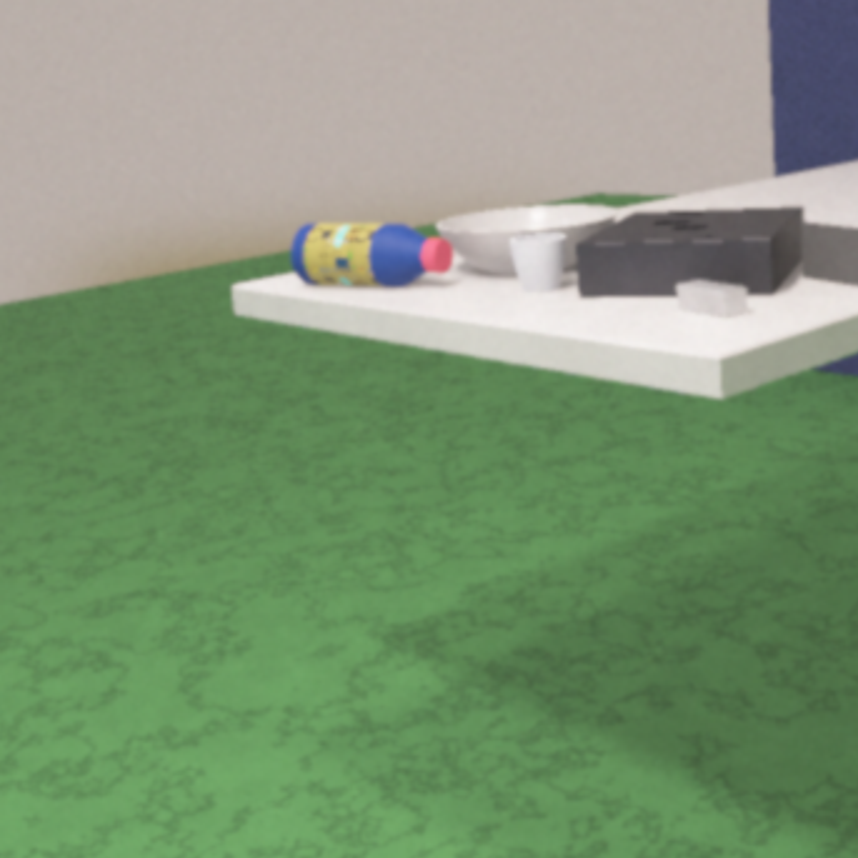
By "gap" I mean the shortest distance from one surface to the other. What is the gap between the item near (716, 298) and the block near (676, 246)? Approximately 1.3 inches
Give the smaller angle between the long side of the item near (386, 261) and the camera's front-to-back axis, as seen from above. Approximately 54°
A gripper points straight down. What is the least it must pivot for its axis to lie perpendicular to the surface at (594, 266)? Approximately 90°
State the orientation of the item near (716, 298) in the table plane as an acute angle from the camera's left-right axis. Approximately 60°
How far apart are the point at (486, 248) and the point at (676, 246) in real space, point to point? Approximately 8.0 inches
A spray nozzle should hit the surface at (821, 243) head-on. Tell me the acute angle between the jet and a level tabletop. Approximately 0°
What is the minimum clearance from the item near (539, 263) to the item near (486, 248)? Approximately 0.6 inches
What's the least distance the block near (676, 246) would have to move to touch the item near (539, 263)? Approximately 0.9 inches
